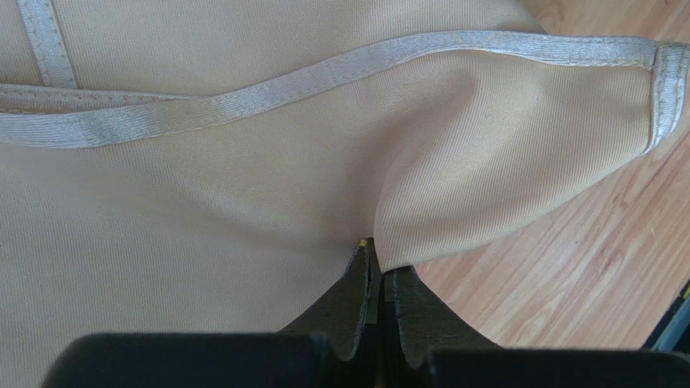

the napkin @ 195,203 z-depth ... 14.3 cm
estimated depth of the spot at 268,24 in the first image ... 13.7 cm
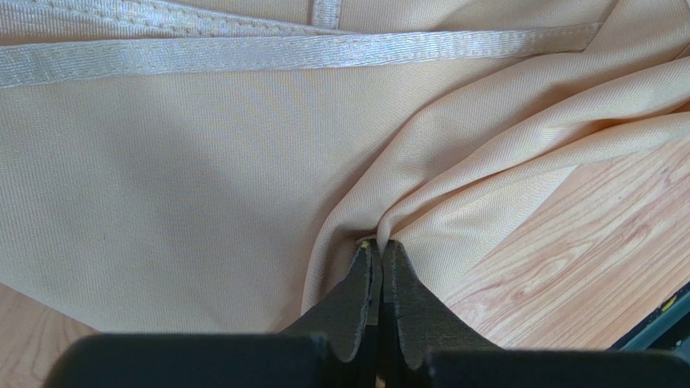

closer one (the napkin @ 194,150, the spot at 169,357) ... the spot at 169,357
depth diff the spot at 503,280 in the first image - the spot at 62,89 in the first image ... 6.1 cm
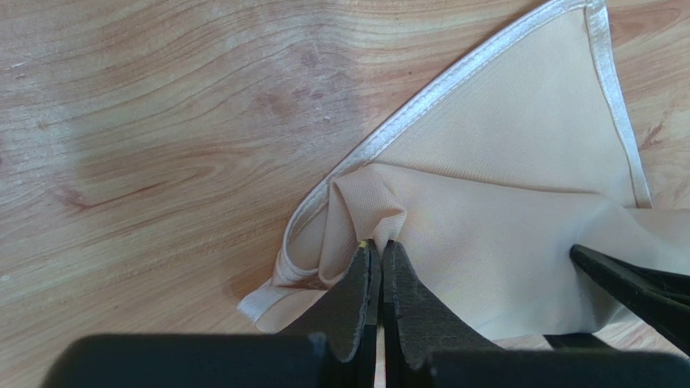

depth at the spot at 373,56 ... 15.2 cm
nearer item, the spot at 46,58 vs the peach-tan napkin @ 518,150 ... the spot at 46,58
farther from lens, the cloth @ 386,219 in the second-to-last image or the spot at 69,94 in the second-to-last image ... the cloth @ 386,219 in the second-to-last image
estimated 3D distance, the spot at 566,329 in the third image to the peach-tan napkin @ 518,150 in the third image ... 8.3 cm
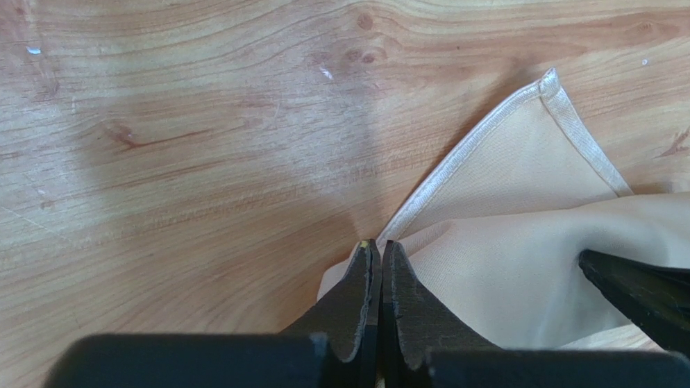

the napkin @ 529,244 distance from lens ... 17.7 cm
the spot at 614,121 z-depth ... 20.2 cm
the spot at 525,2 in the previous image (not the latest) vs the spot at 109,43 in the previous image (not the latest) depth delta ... 4.8 cm
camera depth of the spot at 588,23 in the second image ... 14.3 cm
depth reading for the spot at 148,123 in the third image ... 13.2 cm
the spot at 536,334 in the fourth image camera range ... 17.9 cm
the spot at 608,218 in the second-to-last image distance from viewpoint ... 21.1 cm
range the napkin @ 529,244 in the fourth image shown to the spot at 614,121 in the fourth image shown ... 8.0 cm
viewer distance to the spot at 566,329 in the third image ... 19.2 cm
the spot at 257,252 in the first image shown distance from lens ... 15.2 cm
